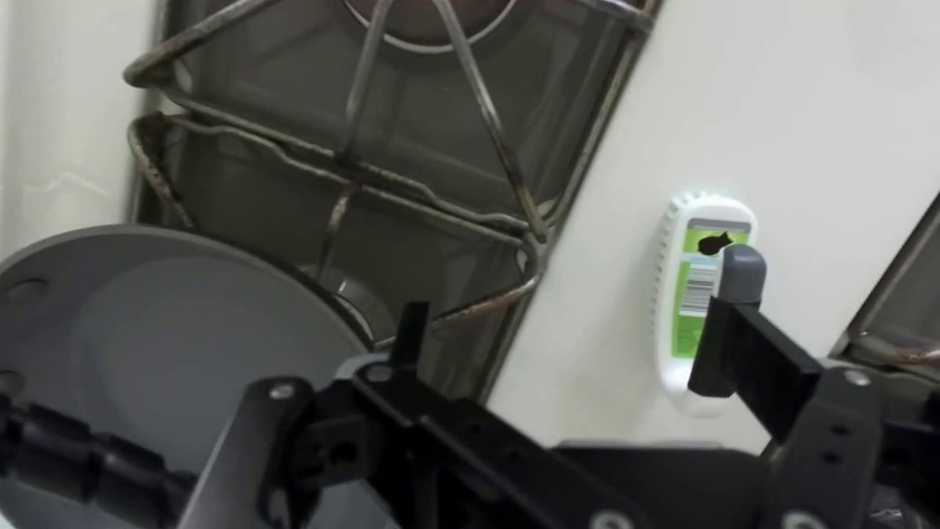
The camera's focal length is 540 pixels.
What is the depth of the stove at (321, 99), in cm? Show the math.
Real size ≈ 21.8 cm
Edge pixels: (160, 28), (568, 208)
Apparent size = √((568 - 160)² + (208 - 28)²) = 446 px
Distance from the camera = focal length · real size / apparent size = 540 · 21.8 / 446 = 26.4 cm
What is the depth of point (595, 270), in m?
0.289
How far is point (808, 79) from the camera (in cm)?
25.2
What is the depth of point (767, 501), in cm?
7.3
